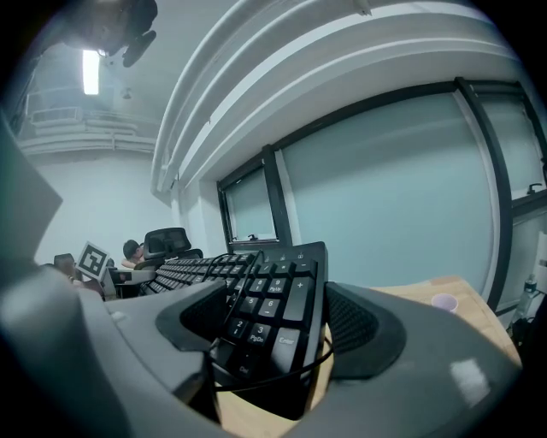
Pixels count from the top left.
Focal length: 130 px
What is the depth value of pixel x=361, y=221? Approximately 0.751 m.
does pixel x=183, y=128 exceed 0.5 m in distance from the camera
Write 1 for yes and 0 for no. 1
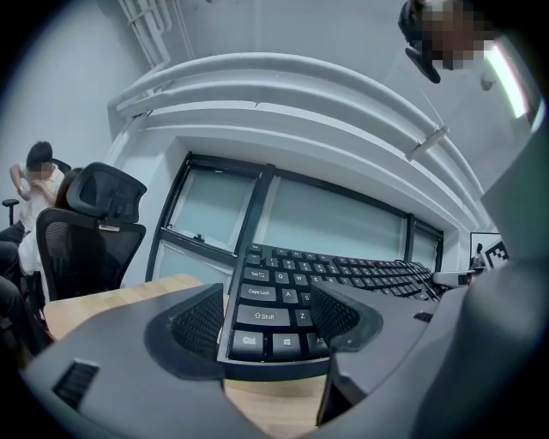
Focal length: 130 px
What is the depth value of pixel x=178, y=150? Approximately 1.034 m.
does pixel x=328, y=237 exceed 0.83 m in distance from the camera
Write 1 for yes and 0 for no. 1
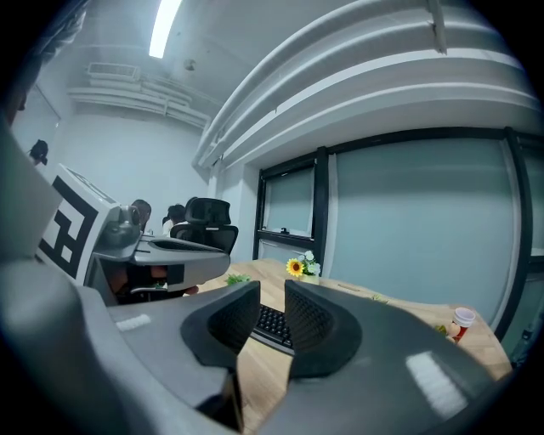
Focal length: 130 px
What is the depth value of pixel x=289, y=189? Approximately 1.454 m.
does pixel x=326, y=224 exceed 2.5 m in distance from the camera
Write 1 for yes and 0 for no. 0
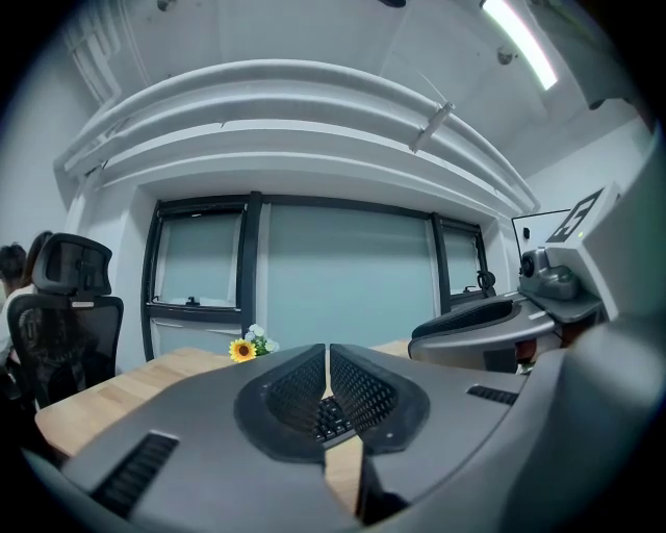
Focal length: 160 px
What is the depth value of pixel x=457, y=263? Approximately 1.375 m.
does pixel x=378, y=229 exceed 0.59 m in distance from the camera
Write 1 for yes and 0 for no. 1
